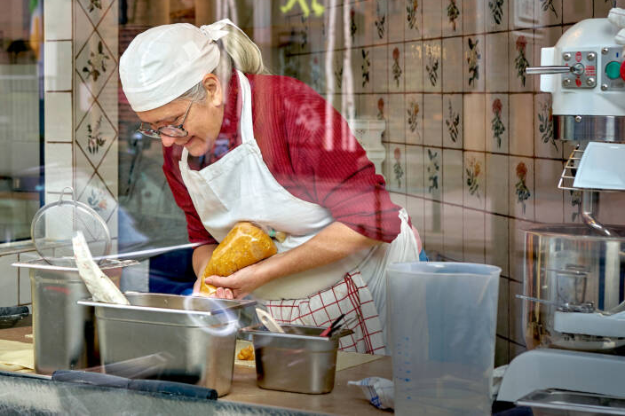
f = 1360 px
**I want to know how far the red and white checkered cloth at 335,307 is from the white head scarf at 169,62.**
around 0.65 m

**I want to know how far pixel 281,289 is from the stainless steel container at 172,337.**
around 0.62 m

**I want to know how far pixel 206,192 is from pixel 64,43.**
around 0.63 m

**So is the red and white checkered cloth at 335,307 further from the camera than 1.5 m, would you say?**
yes

**Farther one, the stainless steel container at 172,337 or the white head scarf at 169,62?**
the white head scarf

**Depth to pixel 64,43, please.**
around 3.40 m

**Find the depth of pixel 173,112.**
around 2.89 m

**Give me the depth of pixel 281,289.**
around 2.95 m

